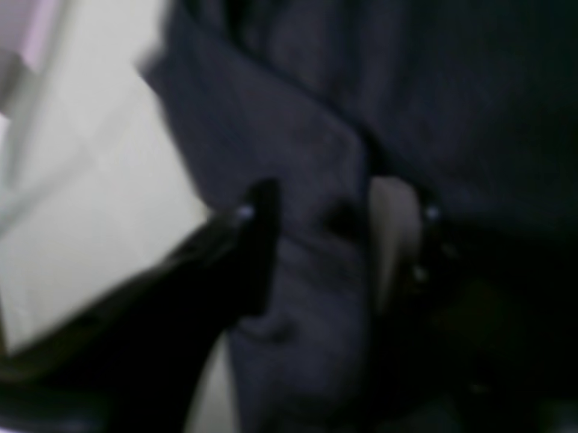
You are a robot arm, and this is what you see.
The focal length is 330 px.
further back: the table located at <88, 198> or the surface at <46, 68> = The surface at <46, 68>
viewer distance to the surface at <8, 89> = 554 mm
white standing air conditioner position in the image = Not visible
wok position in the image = Not in the image
